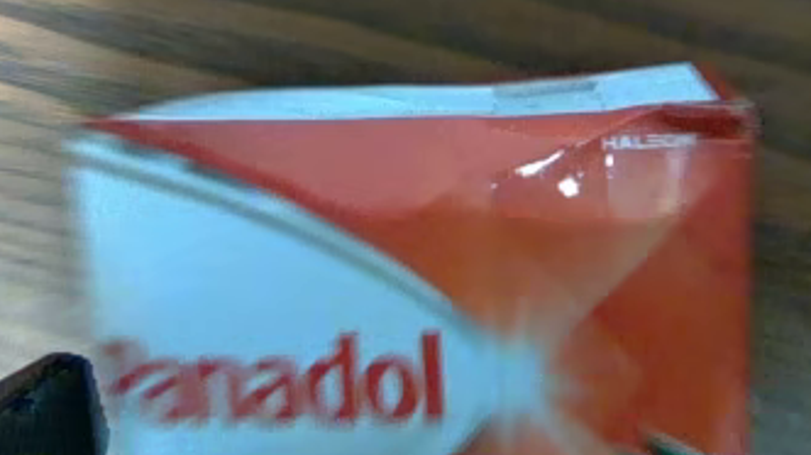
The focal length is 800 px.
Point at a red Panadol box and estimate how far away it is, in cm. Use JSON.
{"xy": [453, 331], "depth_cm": 7.7}
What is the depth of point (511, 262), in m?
0.08
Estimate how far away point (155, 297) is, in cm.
8.0
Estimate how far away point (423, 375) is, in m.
0.08
